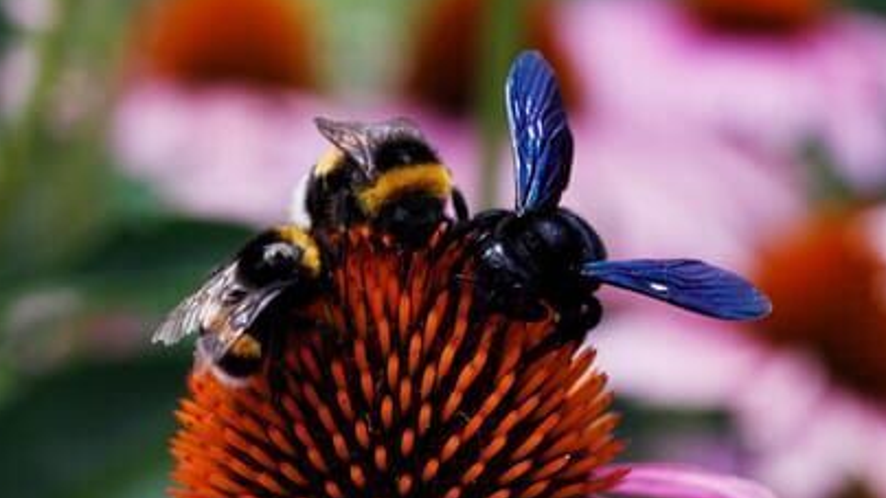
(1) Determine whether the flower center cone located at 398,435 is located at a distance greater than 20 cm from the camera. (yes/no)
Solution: Yes
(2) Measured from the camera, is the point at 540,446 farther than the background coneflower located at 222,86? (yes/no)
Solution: No
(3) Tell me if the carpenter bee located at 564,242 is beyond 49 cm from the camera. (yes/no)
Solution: No
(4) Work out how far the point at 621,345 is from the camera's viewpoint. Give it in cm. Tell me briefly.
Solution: 40.4 cm from the camera.
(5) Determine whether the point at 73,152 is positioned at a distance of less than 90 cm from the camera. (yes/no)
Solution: Yes
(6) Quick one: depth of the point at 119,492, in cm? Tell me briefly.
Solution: Depth: 35.4 cm.
